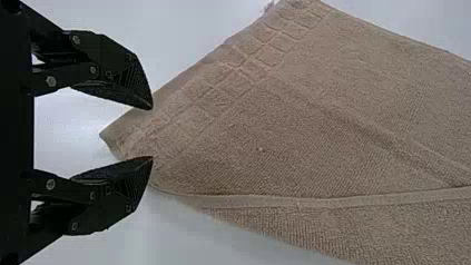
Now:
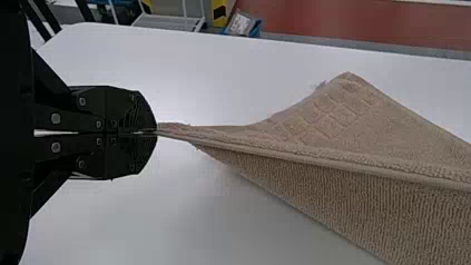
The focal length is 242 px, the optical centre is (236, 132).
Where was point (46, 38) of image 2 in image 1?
out of view
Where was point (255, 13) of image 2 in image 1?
out of view
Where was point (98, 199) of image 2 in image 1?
out of view
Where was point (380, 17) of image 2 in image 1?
out of view
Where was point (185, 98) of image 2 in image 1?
out of view
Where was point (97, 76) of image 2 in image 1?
out of view
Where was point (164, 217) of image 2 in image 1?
out of view
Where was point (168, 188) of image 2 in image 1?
out of view
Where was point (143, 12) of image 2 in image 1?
out of view
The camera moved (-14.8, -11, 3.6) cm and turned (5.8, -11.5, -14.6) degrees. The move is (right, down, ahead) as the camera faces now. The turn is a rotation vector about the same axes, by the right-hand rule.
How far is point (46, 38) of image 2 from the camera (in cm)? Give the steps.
Same point in image 1: out of view, so can't triangulate
Estimated depth ≈ 151.3 cm
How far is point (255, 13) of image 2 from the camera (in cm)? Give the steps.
Same point in image 1: out of view, so can't triangulate
Estimated depth ≈ 220.5 cm
